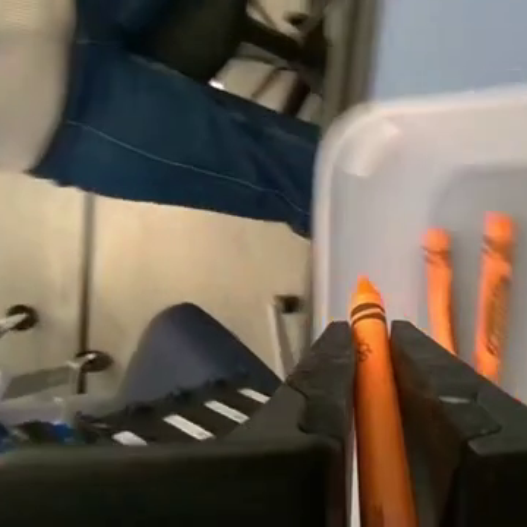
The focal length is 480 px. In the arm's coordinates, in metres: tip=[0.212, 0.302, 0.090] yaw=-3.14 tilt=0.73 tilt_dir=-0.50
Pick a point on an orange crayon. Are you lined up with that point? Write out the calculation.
Orange crayon: pixel (369, 395)
Going straight down, the gripper lands at: (492, 308)
Error right in the image ≈ 0.012 m (as if seen from straight overhead; perspective puts the point's pixel left of the landing spot)
Error up in the image ≈ -0.005 m
Image right, in the arm's axes = (cos(yaw), sin(yaw)) = (cos(-3.14), sin(-3.14)) = (-1.000, -0.002)
Image up, in the arm's axes = (-sin(yaw), cos(yaw)) = (0.002, -1.000)
Move = error right * image right + error up * image up = 0.012 * (-1.000, -0.002) + (-0.005) * (0.002, -1.000) = (-0.012, 0.005) m
New position = tip + move = (0.212, 0.302) + (-0.012, 0.005) = (0.200, 0.307) m
Length of the move = sqrt((-0.012)^2 + 0.005^2) = 0.013 m
Lined up (within 0.02 m)? 0.013 < 0.02, so yes
